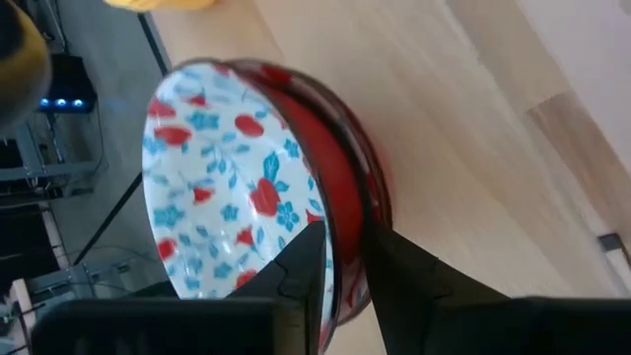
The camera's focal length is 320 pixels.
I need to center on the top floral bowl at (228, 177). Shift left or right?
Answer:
left
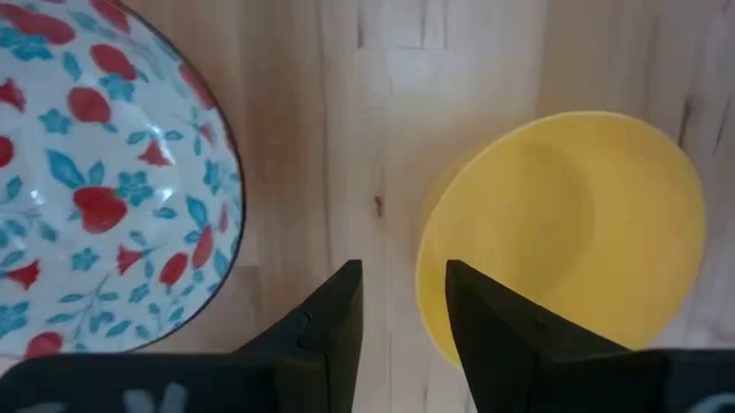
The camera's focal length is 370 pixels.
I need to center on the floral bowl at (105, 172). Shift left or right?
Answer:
left
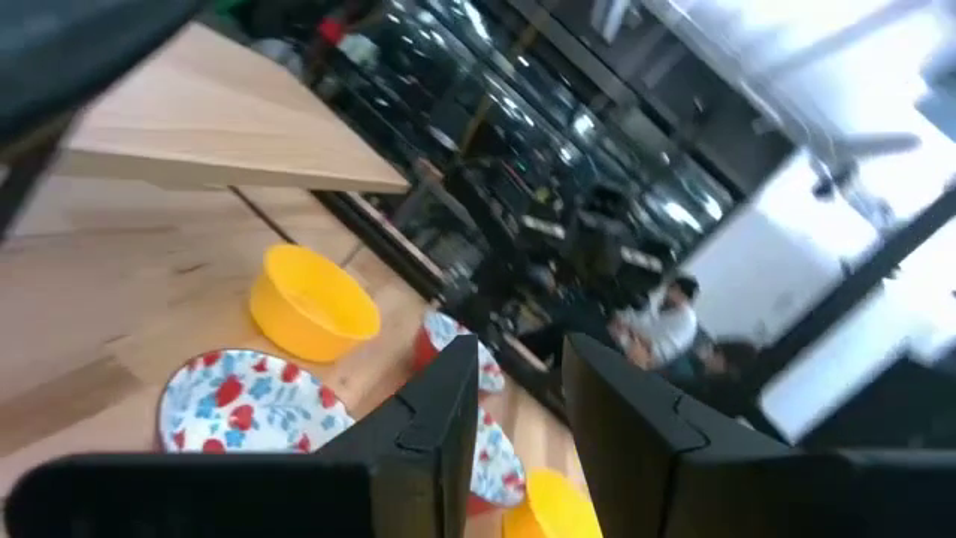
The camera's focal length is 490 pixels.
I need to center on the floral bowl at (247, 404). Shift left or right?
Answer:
left
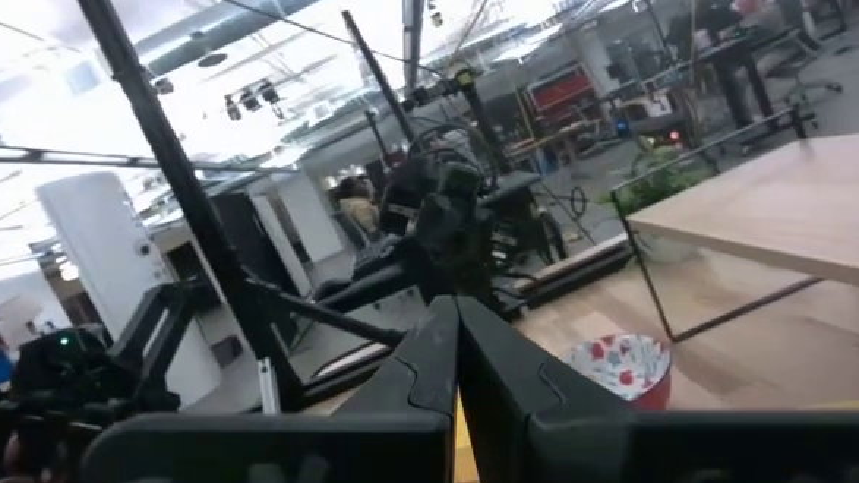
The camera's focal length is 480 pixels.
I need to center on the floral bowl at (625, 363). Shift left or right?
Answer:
right
